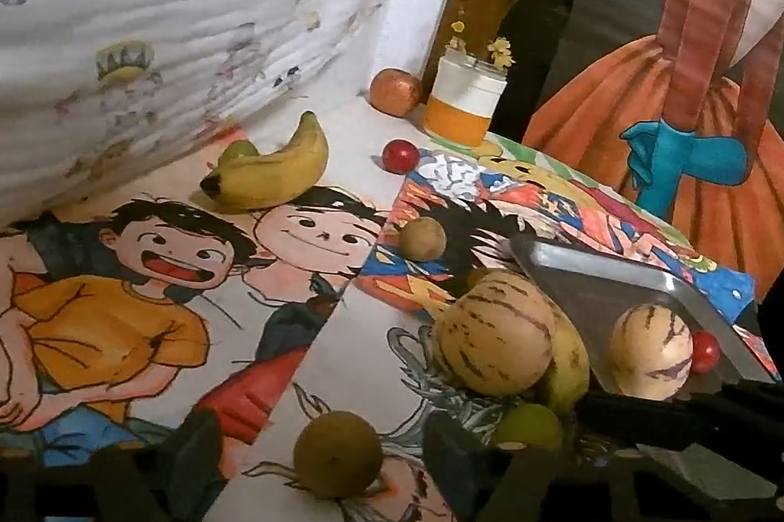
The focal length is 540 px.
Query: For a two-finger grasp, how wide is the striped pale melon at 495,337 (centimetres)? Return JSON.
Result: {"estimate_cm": 4.9}
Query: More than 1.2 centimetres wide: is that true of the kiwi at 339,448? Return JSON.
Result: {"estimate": true}
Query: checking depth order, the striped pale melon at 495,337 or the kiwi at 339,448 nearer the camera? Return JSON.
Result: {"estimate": "kiwi"}
